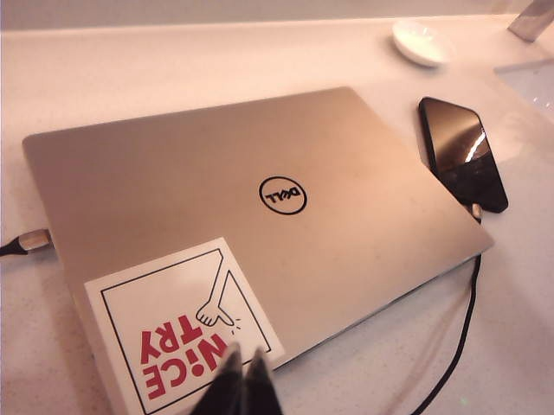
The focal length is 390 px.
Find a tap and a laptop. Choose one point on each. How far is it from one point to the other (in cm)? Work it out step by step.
Tap: at (537, 16), depth ≈ 72.0 cm
Laptop: at (333, 220), depth ≈ 31.5 cm
Offset in the image plane ≈ 56.0 cm
Depth offset = 72.0 - 31.5 = 40.5 cm
Distance = √(offset in the image plane² + depth offset²) = √(56.0² + 40.5²) = 69.1 cm
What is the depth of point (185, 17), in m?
0.46
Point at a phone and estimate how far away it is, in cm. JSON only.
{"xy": [462, 163], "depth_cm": 43.0}
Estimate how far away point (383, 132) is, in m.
0.41
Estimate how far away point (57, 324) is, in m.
0.24
